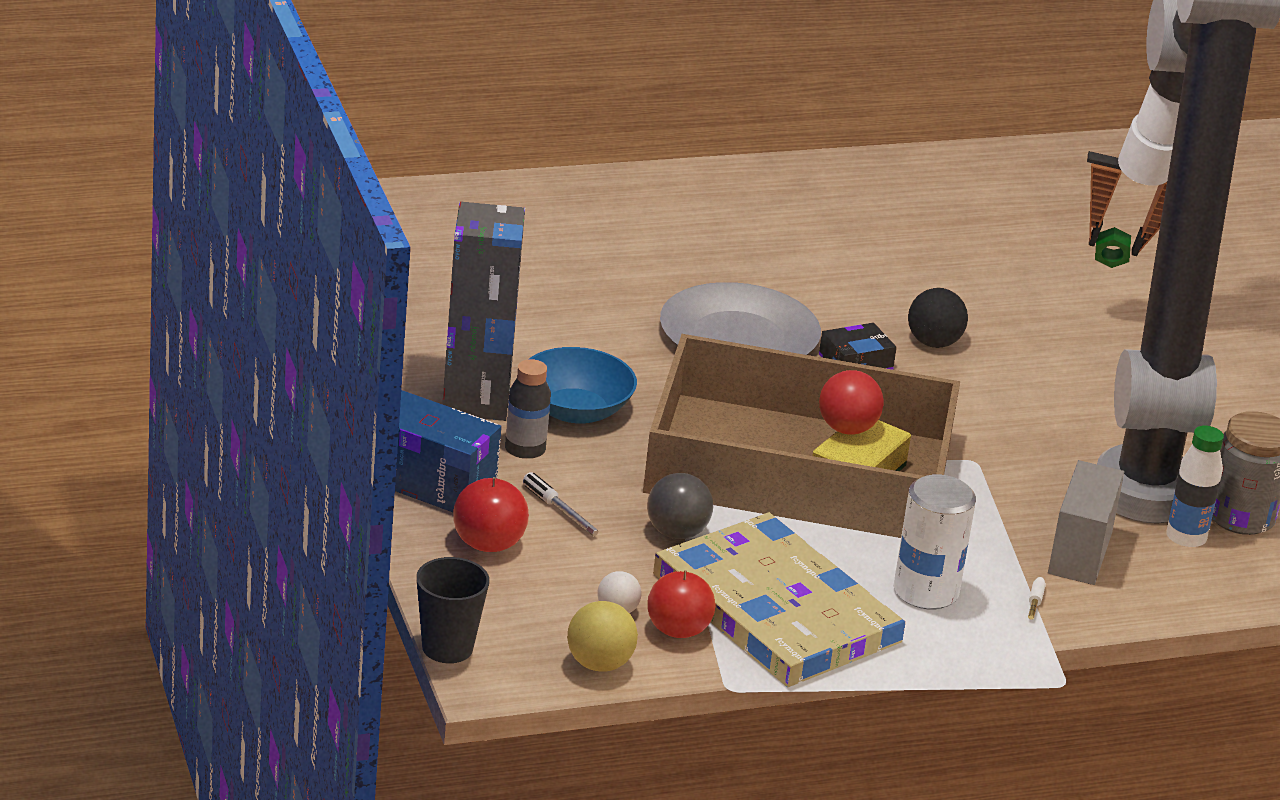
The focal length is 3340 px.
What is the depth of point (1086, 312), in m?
3.829
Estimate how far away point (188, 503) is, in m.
3.822
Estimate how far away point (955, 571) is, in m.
3.286
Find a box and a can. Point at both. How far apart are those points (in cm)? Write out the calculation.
Box: at (483, 309), depth: about 345.0 cm
Can: at (934, 541), depth: about 325.8 cm
Gap in the image plane: about 50.5 cm
Depth gap = 345.0 - 325.8 = 19.2 cm
Total distance = sqrt(gap in the image plane^2 + depth gap^2) = sqrt(50.5^2 + 19.2^2) = 54.0 cm
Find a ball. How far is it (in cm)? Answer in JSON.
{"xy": [620, 590], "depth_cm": 322.3}
